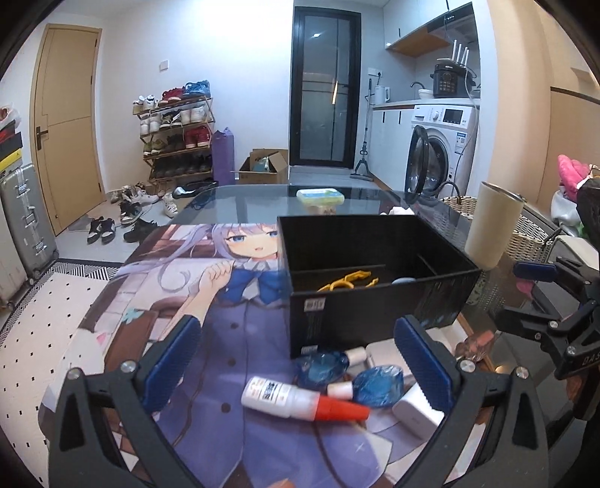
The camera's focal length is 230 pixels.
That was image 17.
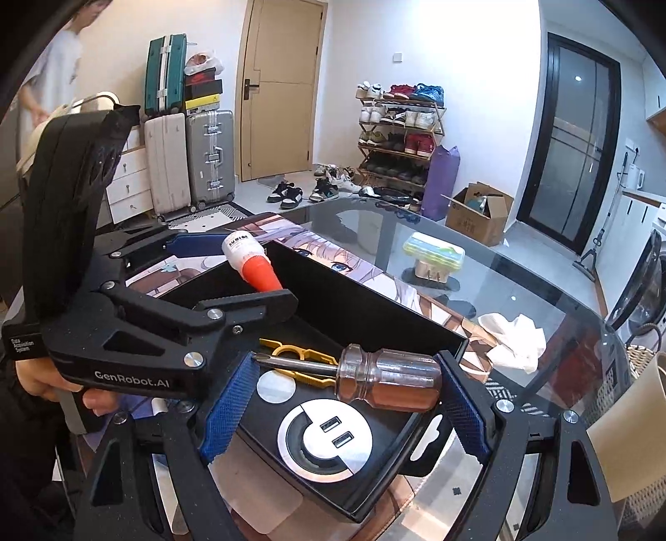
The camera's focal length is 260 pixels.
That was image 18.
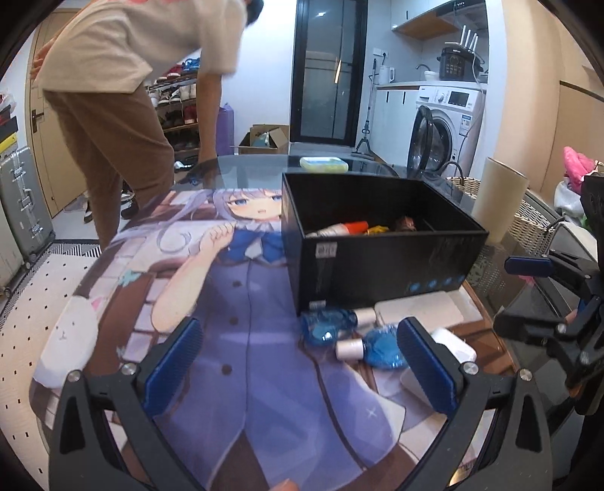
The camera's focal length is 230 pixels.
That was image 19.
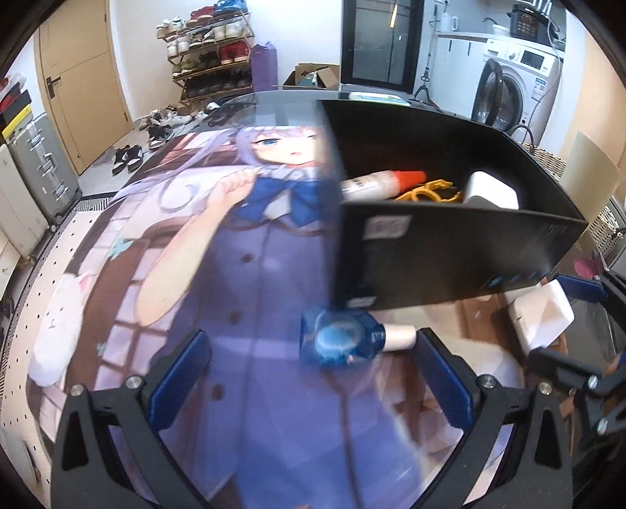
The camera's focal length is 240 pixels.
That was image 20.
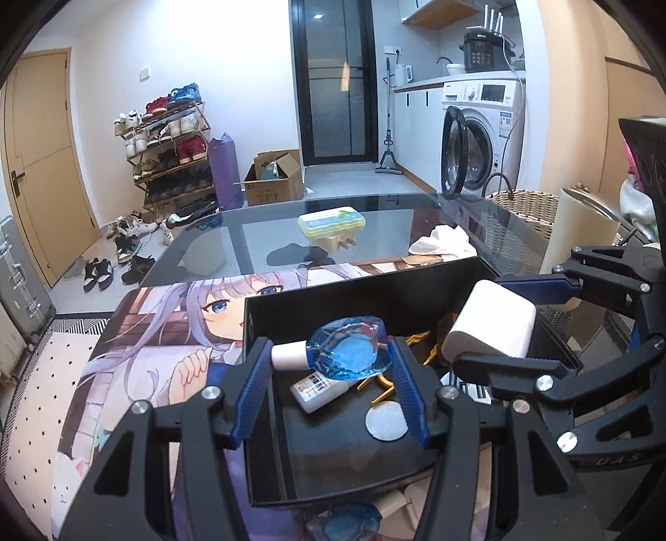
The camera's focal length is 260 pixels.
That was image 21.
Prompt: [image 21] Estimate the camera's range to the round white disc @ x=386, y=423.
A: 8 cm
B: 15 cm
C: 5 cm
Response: B

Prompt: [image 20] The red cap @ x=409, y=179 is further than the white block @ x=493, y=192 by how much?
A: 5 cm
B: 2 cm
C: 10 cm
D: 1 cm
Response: A

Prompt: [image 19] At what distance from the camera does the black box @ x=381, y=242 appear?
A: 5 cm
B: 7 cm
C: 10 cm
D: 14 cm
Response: D

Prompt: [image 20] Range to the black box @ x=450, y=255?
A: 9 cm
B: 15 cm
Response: A

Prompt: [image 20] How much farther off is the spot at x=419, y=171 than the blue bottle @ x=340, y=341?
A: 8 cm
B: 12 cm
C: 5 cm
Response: A

